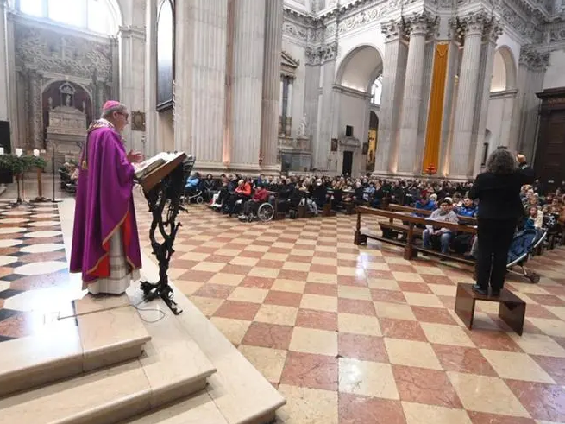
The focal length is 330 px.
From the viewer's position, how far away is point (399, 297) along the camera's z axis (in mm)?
3803

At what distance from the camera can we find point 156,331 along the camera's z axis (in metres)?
2.38

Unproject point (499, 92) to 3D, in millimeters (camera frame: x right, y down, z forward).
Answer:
(13776, -7573, 20451)

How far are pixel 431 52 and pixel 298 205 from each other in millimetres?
12701

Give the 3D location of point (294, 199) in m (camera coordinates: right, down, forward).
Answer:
(0.34, -0.33, 8.90)

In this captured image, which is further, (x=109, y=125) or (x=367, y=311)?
(x=367, y=311)

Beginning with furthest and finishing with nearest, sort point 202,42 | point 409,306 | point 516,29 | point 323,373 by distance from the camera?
point 516,29
point 202,42
point 409,306
point 323,373

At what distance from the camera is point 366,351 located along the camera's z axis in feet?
8.77

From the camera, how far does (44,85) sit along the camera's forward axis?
19123 mm

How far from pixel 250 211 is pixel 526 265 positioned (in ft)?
18.7

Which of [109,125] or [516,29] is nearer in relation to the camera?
[109,125]

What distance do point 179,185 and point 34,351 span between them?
1.38m

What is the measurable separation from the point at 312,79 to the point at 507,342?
69.6 feet

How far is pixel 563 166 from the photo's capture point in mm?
18518

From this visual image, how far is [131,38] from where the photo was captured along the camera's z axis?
1895 cm

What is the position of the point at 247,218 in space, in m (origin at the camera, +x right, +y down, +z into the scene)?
(-0.82, 0.16, 8.08)

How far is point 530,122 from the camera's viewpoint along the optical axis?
66.7ft

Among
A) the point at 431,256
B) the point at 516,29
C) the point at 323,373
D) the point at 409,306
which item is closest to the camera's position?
the point at 323,373

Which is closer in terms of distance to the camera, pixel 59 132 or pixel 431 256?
pixel 431 256

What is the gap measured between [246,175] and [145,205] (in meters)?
3.28

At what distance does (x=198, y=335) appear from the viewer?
2.60m

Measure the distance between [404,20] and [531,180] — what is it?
653 inches

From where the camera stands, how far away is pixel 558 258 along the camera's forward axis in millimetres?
6344
